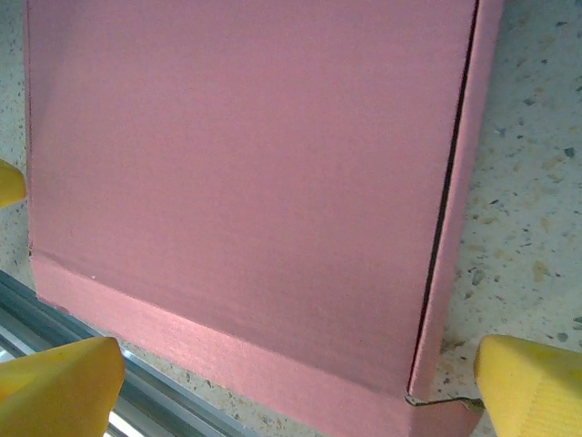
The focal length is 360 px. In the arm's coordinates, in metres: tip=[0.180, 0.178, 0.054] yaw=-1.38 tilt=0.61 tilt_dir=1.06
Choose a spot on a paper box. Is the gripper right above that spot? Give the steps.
Paper box: pixel (249, 167)
Where the gripper would land: (324, 331)
Offset right in the image: about -0.026 m
Offset up in the image: about 0.050 m
Image right, in the arm's axes = (cos(yaw), sin(yaw)) = (cos(-1.38), sin(-1.38)) = (0.190, -0.982)
Image up, in the arm's axes = (-sin(yaw), cos(yaw)) = (0.982, 0.190)
Move = offset right * image right + offset up * image up = -0.026 * (0.190, -0.982) + 0.050 * (0.982, 0.190) = (0.044, 0.035) m
Goal = tip + move = (0.180, 0.178) + (0.044, 0.035) = (0.224, 0.213) m
Distance to move = sqrt(0.044^2 + 0.035^2) = 0.056 m
Lined up (within 0.02 m)? 0.056 >= 0.02, so no
